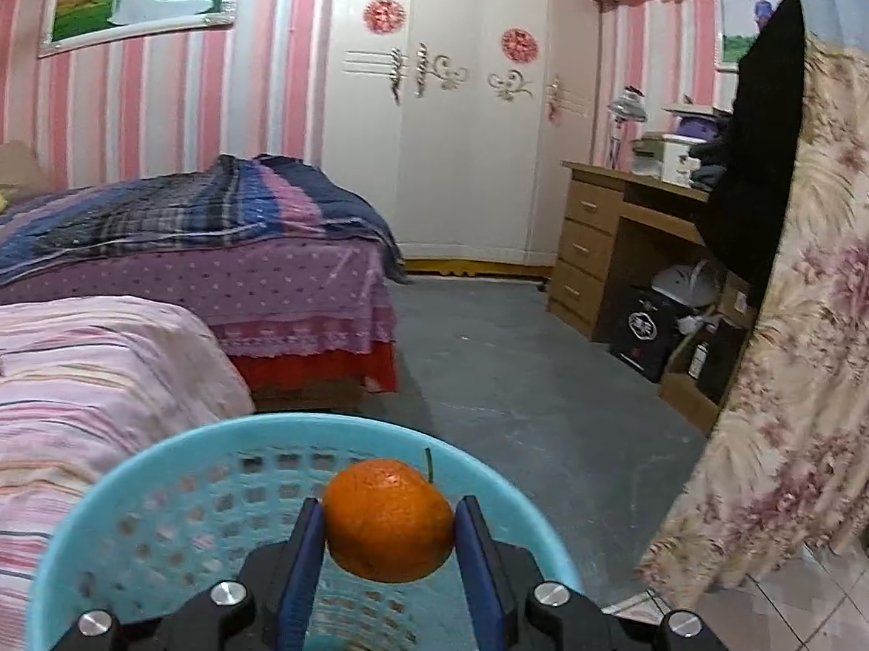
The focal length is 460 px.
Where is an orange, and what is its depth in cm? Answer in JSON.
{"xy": [387, 523], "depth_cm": 11.4}
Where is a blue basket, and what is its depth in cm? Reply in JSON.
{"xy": [173, 523], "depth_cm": 25.0}
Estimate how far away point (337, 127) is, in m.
1.972
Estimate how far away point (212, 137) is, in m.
2.346
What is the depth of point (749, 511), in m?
0.494
